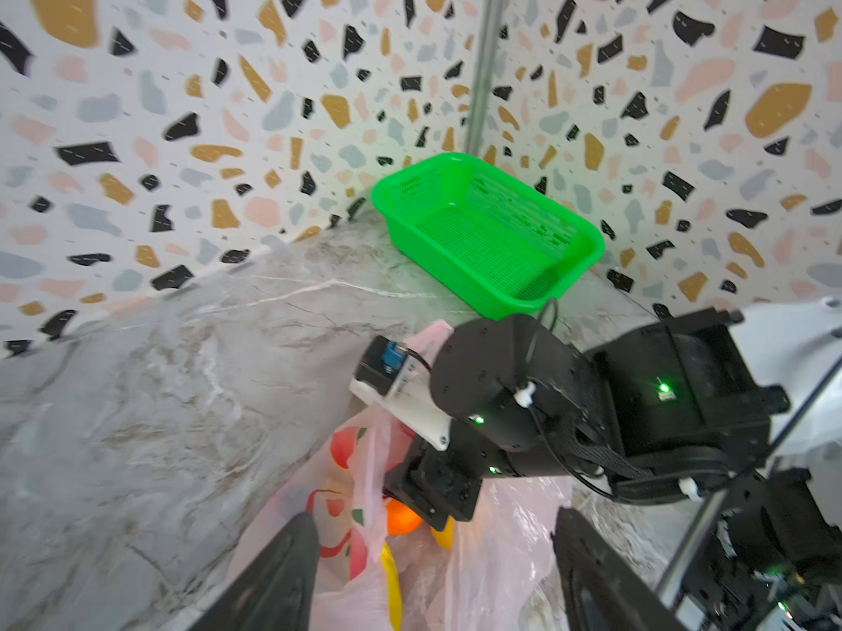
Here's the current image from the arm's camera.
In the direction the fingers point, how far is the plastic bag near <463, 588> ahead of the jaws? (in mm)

Around 108mm forward.

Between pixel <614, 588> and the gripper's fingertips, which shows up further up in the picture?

In the picture, the gripper's fingertips appear further up.

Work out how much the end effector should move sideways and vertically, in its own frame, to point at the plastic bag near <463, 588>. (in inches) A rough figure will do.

Move the gripper 1in to the right and 8in down.

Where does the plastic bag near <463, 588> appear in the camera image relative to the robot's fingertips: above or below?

In the camera image, the plastic bag near <463, 588> is below the robot's fingertips.

